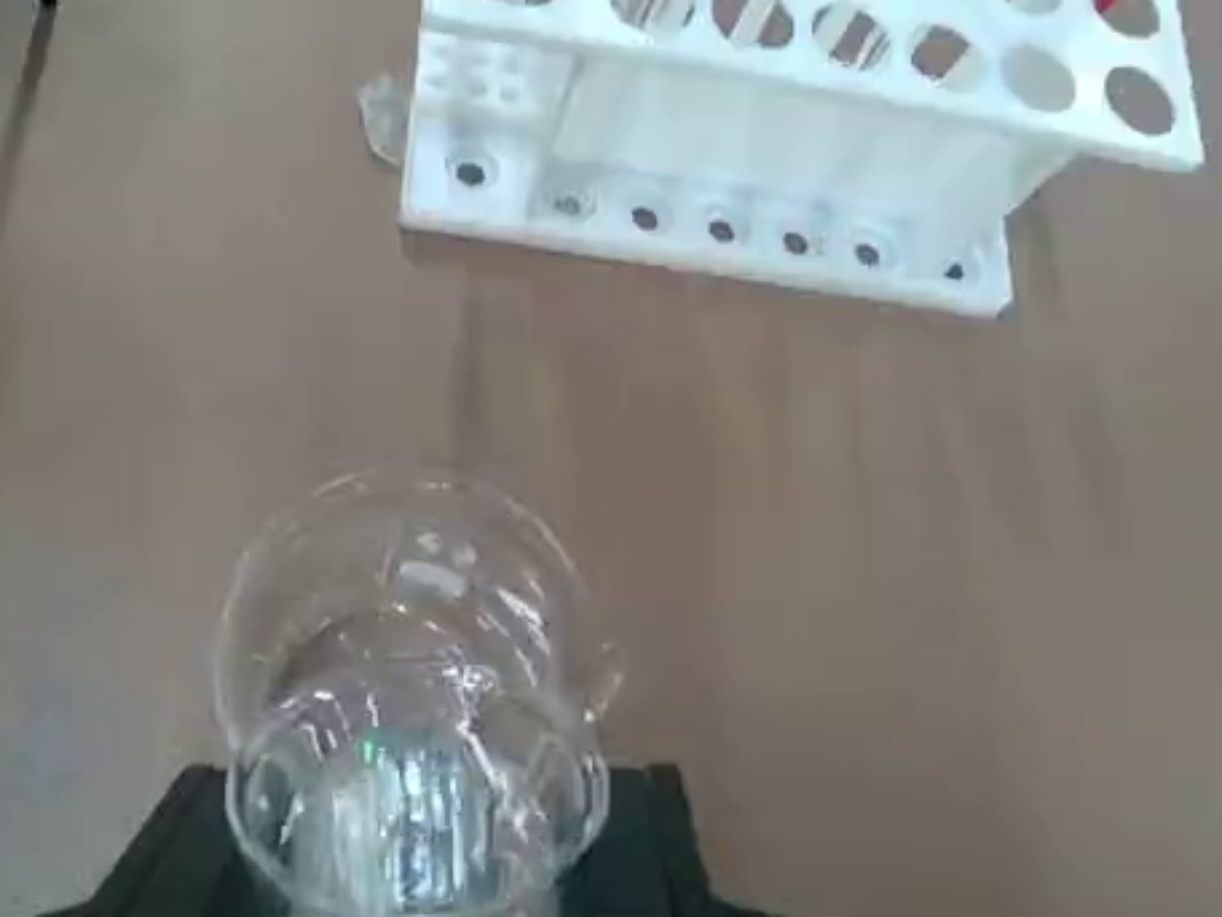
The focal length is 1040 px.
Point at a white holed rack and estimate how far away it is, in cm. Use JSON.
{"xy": [864, 76], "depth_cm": 27.5}
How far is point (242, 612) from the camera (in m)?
0.296
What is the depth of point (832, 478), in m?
0.345
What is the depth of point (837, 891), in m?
0.301
